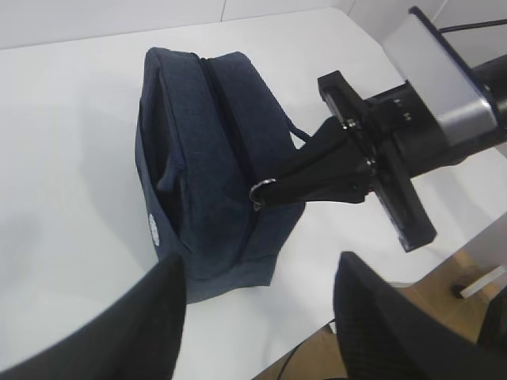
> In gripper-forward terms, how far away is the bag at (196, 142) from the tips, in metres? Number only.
0.189
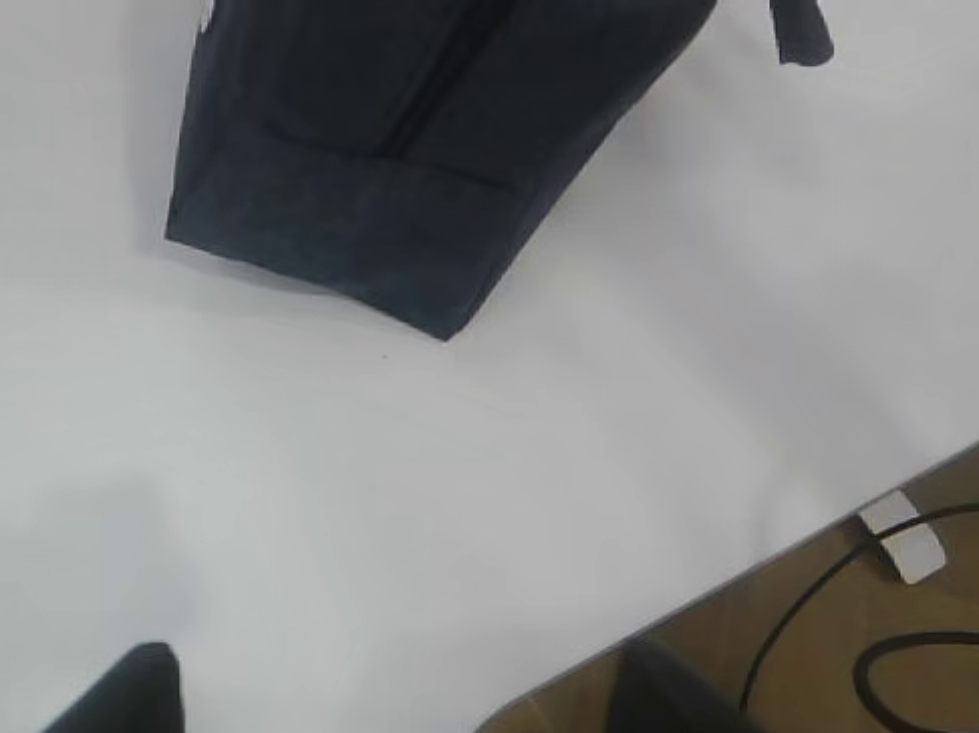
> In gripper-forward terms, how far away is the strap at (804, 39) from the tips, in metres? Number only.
0.265
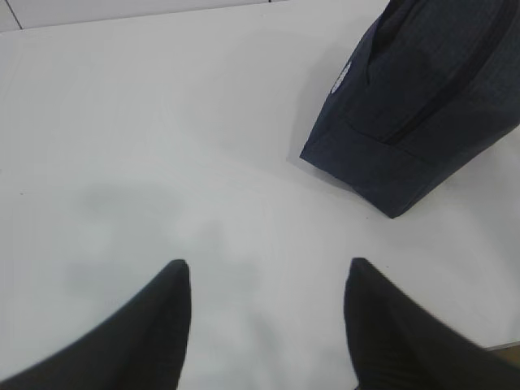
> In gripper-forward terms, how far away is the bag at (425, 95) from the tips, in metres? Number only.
0.197
